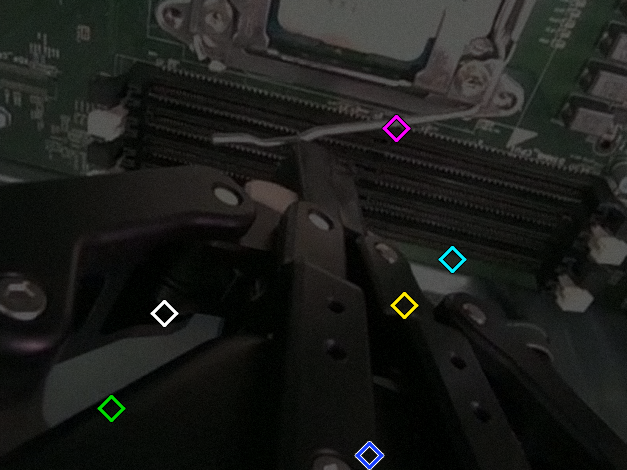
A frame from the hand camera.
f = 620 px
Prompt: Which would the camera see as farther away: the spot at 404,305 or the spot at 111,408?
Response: The spot at 404,305

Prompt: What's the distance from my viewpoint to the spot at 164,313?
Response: 107 millimeters

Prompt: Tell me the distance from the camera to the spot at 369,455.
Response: 69 millimeters

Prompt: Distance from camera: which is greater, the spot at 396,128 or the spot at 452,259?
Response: The spot at 452,259

